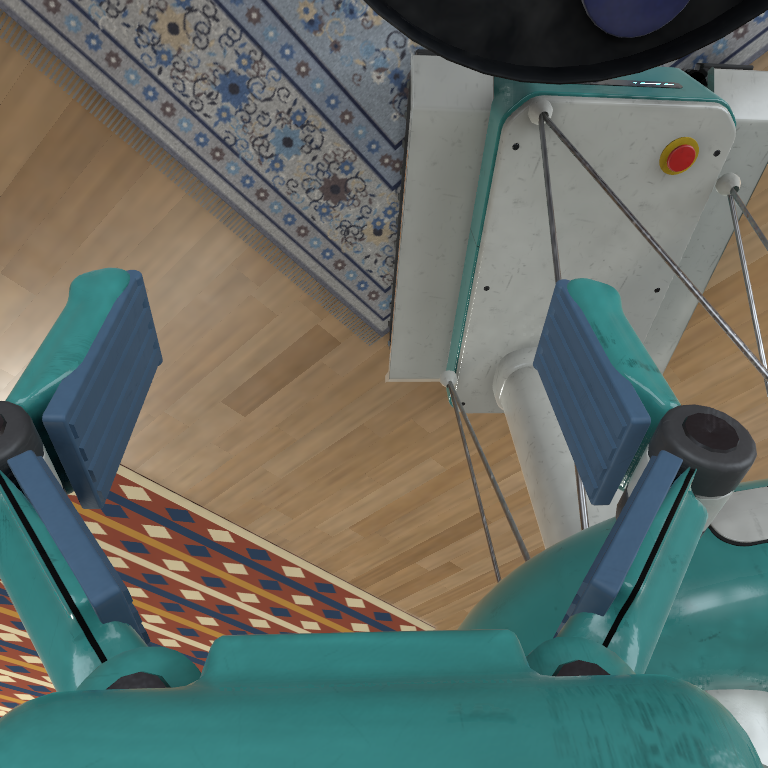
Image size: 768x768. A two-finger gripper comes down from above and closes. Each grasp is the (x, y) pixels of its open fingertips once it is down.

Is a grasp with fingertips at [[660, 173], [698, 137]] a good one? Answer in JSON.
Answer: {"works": true}

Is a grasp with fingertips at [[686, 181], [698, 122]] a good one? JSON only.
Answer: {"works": false, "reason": "slips"}

